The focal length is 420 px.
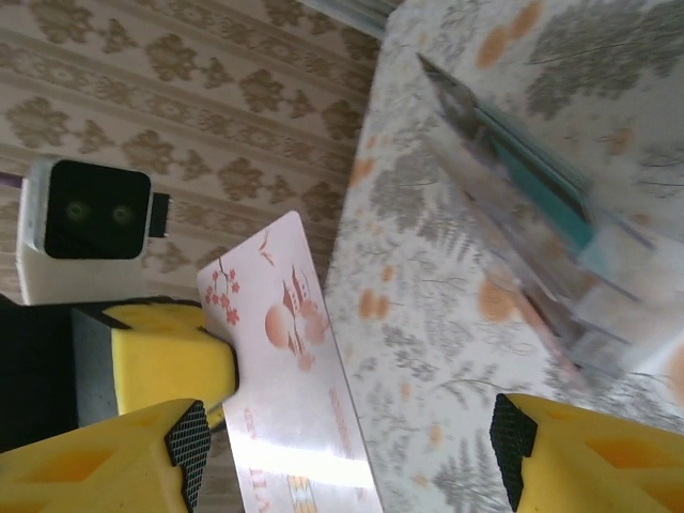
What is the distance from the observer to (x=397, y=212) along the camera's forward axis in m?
0.493

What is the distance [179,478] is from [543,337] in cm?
25.6

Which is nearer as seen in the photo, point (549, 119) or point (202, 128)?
point (549, 119)

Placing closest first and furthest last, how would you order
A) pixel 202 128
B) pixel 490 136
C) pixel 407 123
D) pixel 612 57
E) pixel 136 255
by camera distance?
pixel 136 255, pixel 490 136, pixel 612 57, pixel 407 123, pixel 202 128

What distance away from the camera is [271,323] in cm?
12.2

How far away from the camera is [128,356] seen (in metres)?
0.128

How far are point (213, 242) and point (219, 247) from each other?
0.041ft

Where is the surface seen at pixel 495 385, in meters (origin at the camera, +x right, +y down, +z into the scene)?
(0.110, 0.094, 0.304)

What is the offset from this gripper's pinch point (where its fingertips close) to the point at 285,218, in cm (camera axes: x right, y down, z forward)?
(-1.8, -4.6, 2.6)

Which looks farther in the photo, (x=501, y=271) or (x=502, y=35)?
(x=502, y=35)

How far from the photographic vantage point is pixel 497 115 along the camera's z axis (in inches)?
7.45

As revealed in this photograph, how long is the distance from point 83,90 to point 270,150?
264mm

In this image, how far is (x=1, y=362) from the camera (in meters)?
0.142

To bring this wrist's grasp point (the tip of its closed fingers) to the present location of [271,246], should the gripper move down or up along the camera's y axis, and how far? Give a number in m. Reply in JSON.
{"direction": "up", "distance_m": 0.038}

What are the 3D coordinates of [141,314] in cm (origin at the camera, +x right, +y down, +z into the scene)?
(-7.5, 2.2, 15.4)

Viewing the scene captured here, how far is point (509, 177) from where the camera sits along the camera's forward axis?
228mm

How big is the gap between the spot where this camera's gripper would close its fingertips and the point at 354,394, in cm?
42.2

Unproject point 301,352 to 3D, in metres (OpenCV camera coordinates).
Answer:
(-0.012, 0.026, 0.115)

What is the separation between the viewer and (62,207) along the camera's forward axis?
0.549 feet

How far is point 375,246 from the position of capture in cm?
52.5

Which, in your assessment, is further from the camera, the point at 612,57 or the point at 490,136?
the point at 612,57

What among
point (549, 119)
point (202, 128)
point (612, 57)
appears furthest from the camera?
point (202, 128)

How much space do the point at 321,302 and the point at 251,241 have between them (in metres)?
0.033

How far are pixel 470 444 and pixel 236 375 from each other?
24.6cm

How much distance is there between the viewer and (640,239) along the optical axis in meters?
0.231

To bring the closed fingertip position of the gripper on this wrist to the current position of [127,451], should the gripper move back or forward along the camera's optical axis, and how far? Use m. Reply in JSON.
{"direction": "back", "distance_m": 0.027}
